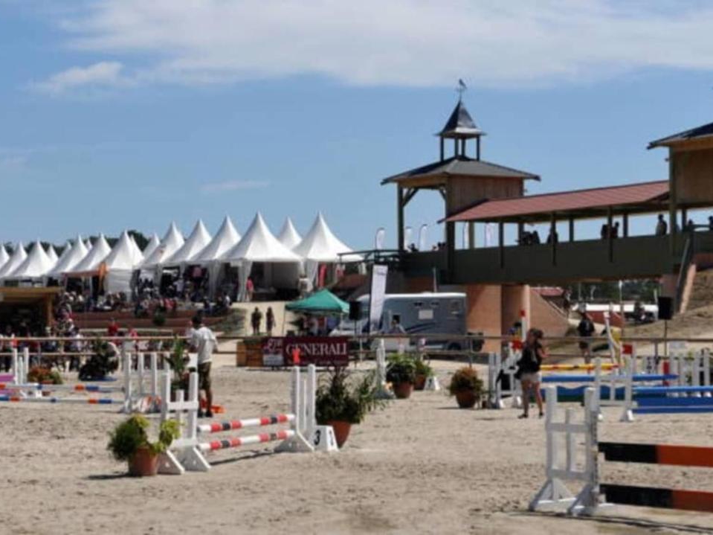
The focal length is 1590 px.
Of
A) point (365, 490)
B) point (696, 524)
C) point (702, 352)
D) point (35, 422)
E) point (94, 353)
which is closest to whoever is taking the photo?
point (696, 524)

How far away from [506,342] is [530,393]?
7151mm

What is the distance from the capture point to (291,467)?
17.2 meters

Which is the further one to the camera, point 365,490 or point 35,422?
point 35,422

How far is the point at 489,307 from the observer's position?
5915cm

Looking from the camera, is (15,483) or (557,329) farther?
(557,329)

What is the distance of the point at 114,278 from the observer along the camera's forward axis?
74884mm

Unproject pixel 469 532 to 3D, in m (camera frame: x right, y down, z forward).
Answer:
(0.85, 2.00, 11.99)

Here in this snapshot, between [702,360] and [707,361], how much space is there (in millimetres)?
851

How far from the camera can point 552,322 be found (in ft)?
201

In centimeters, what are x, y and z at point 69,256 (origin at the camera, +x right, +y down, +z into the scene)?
(-1444, -56, 7979)

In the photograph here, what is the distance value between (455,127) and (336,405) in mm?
43374

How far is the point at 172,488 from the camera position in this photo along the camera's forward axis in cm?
1518

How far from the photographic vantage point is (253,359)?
4516 centimetres

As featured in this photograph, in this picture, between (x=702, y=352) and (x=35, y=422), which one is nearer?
(x=35, y=422)

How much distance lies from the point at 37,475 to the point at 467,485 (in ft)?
15.3

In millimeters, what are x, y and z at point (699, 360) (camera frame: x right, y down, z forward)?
(6185, 1674, 28676)

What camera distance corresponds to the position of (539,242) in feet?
183

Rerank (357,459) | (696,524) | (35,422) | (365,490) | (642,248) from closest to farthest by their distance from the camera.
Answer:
(696,524) < (365,490) < (357,459) < (35,422) < (642,248)

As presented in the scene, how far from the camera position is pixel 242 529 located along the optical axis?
40.4 ft

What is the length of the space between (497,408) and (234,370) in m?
16.9

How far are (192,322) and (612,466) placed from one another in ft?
37.1

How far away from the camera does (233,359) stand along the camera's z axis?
168 ft
